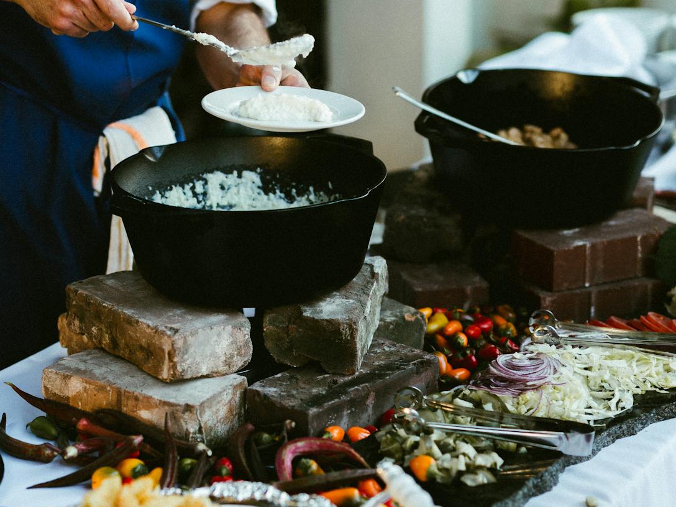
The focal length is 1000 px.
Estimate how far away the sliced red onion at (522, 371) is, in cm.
144.7
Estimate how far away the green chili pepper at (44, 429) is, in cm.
139.4
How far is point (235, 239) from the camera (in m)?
1.425
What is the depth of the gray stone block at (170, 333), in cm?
144.7
